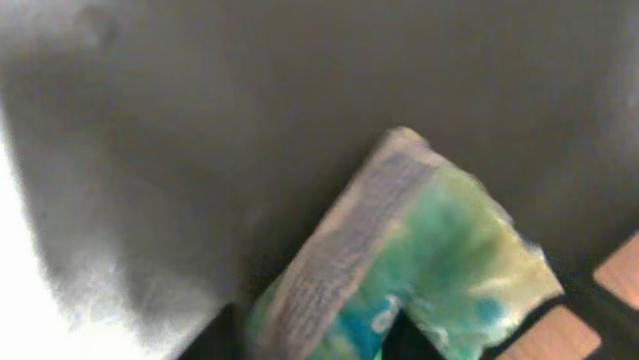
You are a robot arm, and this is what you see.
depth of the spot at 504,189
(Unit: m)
0.106 m.
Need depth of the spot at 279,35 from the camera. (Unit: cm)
7.9 cm.
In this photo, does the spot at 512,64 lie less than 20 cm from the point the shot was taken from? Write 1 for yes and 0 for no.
1
